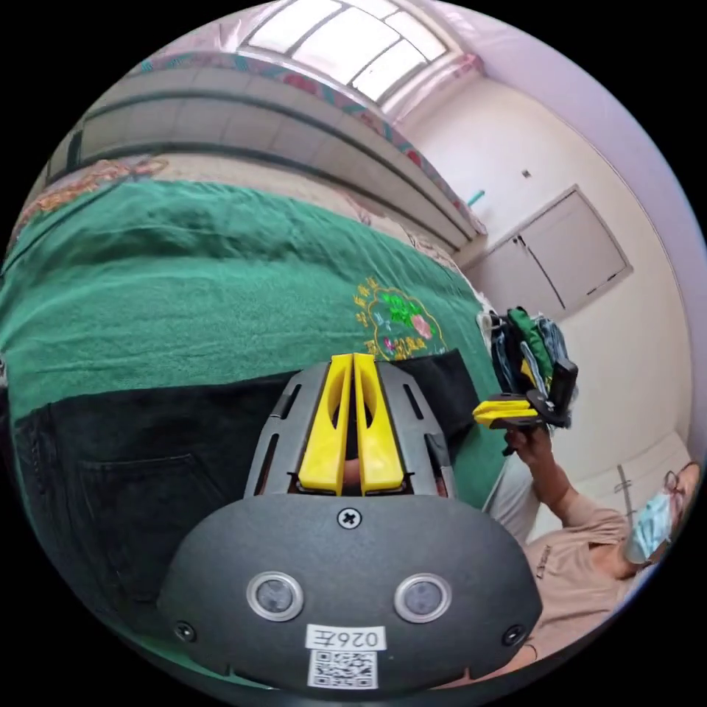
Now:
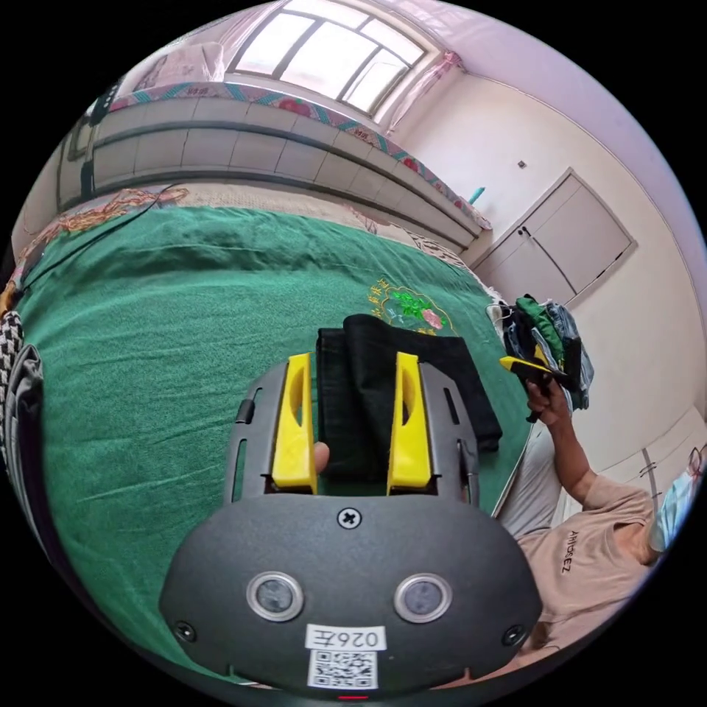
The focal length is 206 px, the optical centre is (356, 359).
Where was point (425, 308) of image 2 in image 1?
[415, 314]
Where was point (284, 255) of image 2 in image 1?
[261, 243]
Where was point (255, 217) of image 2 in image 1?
[233, 195]
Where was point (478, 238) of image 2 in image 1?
[472, 241]
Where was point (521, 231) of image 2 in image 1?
[517, 240]
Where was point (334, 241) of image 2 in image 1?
[322, 229]
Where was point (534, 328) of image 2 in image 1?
[523, 342]
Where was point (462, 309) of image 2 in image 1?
[453, 316]
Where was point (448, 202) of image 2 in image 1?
[447, 200]
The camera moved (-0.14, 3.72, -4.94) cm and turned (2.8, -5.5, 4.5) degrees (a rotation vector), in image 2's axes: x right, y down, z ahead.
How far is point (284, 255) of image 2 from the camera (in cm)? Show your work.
In image 1: (261, 243)
Lens distortion: too large to triangulate
Estimated depth ≈ 36.9 cm
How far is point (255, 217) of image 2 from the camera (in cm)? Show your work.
In image 1: (233, 195)
Lens distortion: too large to triangulate
Estimated depth ≈ 36.3 cm
